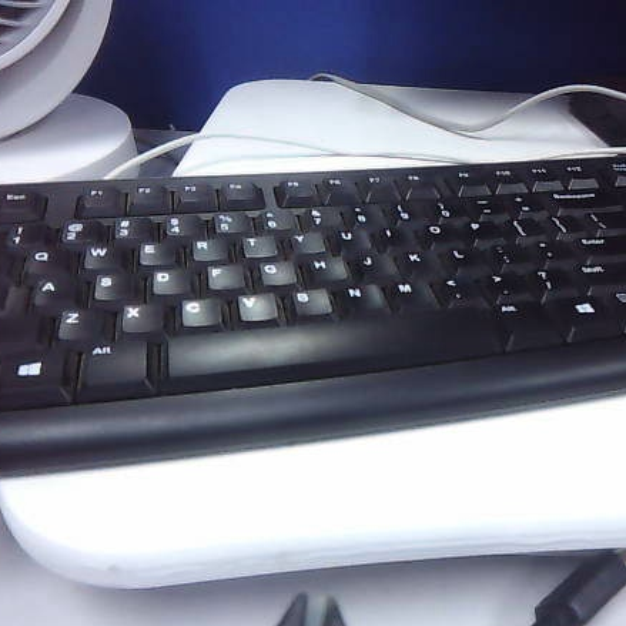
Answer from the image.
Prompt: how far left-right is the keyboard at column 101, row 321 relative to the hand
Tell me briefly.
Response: Maybe 3.3 in to the left.

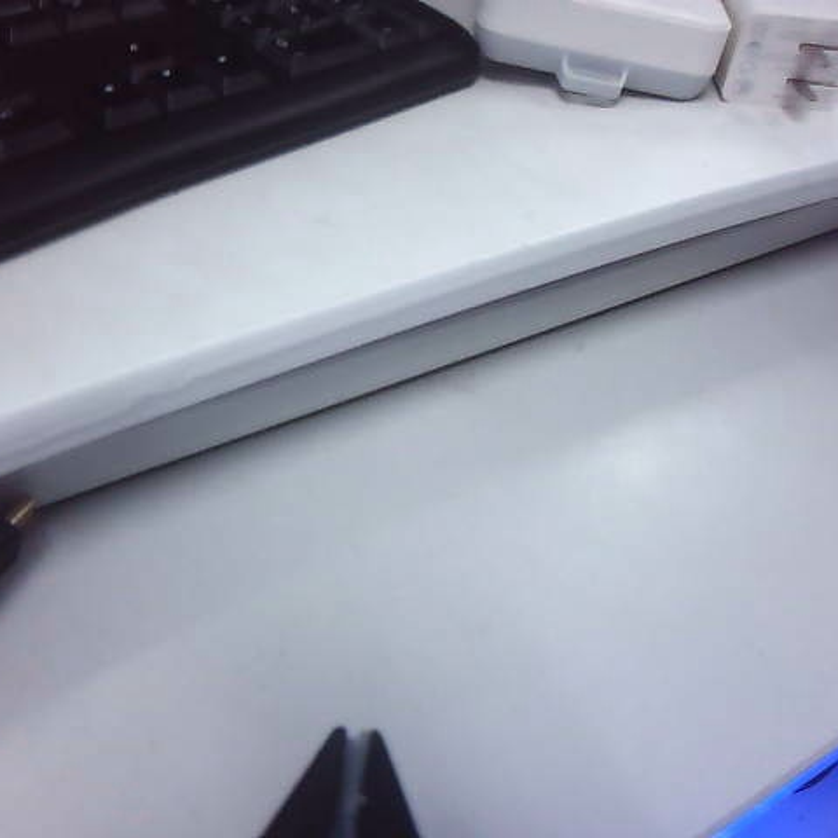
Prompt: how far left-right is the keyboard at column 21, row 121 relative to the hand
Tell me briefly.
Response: Maybe 4.0 in to the left.

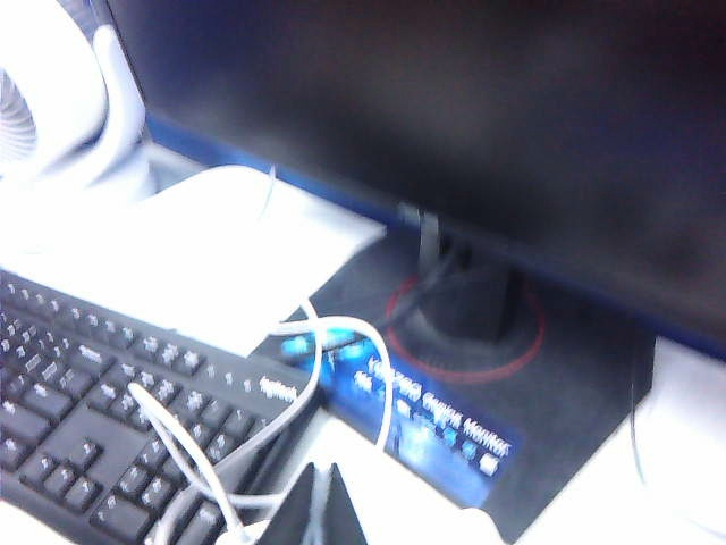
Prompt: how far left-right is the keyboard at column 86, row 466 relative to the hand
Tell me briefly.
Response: Maybe 6.5 in to the left.

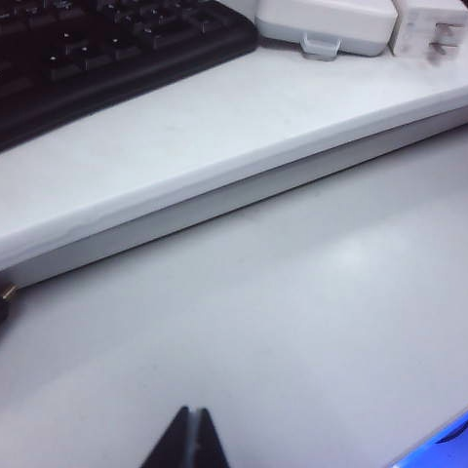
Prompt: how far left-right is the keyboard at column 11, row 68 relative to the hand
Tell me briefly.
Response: Maybe 4.1 in to the left.

